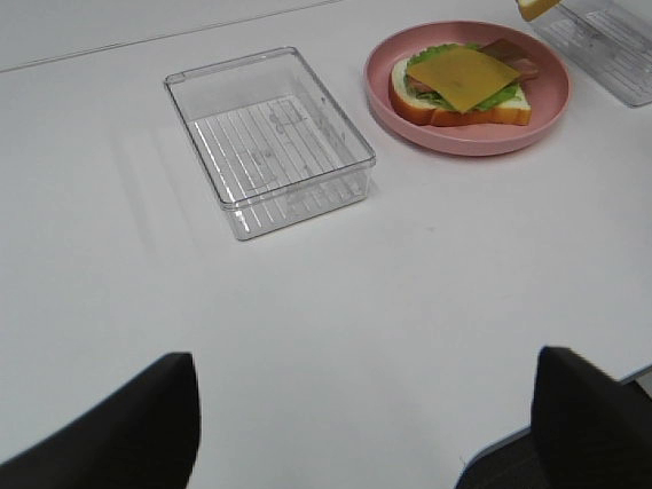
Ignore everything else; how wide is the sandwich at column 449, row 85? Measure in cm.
13.4 cm
